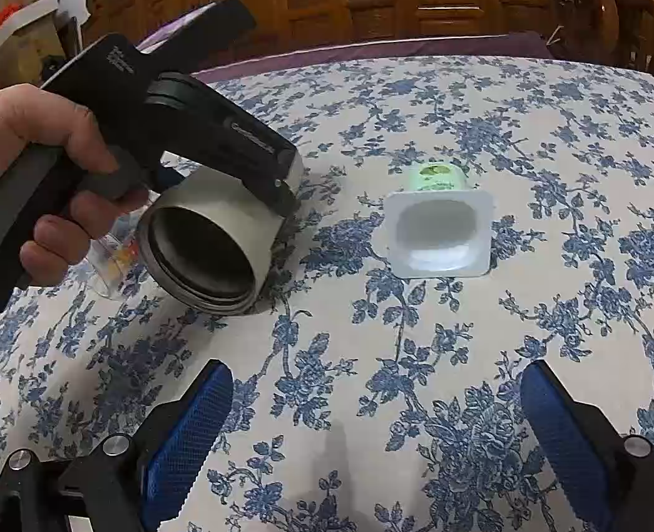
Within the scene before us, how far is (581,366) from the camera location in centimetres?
17.3

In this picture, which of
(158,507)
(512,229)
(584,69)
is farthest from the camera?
(584,69)

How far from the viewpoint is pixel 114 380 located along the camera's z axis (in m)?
0.244

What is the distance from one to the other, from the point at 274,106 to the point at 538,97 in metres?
0.360

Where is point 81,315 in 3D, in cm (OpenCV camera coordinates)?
(-23.0, 4.5, 30.3)

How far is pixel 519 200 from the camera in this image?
0.902 feet

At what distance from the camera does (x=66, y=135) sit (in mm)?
135

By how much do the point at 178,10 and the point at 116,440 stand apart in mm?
1715

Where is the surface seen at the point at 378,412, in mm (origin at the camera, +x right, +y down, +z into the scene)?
(25, 76, 190)

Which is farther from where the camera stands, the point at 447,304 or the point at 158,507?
the point at 447,304

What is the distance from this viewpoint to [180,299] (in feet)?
0.863

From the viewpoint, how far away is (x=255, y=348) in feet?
0.780

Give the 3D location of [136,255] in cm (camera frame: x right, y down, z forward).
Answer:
(-17.1, -0.9, 31.5)

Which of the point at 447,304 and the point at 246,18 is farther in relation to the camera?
the point at 447,304

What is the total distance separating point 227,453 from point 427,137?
332mm

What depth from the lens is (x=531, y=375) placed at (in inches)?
4.04

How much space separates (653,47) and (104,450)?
2.950ft

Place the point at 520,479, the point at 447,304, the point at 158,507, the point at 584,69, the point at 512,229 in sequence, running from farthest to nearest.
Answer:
the point at 584,69 > the point at 512,229 > the point at 447,304 > the point at 520,479 > the point at 158,507

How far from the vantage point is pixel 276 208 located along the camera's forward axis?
0.244m

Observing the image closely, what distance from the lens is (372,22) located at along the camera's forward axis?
1.081 metres

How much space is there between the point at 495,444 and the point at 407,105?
0.390 meters

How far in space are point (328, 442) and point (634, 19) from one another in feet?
3.032

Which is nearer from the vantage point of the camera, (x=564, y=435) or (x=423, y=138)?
(x=564, y=435)
